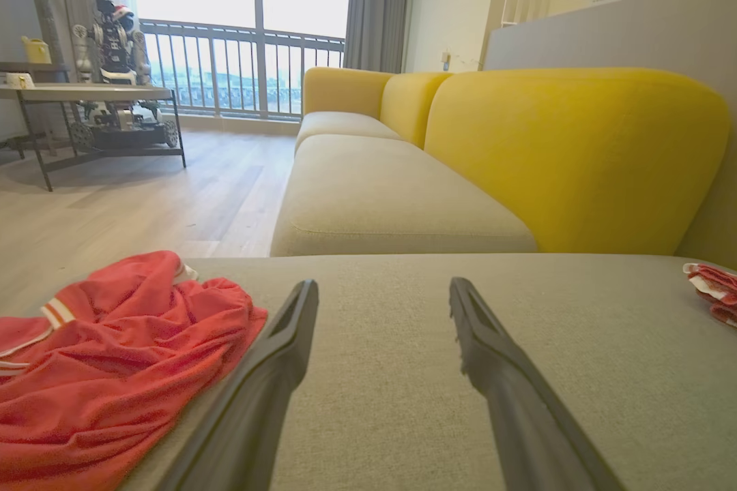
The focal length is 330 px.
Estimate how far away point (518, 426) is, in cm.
6.3
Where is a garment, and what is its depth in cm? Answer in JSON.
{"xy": [55, 423], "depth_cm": 17.0}
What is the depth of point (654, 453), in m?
0.23
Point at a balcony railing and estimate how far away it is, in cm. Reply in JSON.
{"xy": [231, 67], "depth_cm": 343.9}
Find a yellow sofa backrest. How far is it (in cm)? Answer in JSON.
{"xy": [589, 145], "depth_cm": 65.7}
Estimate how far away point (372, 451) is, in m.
0.21
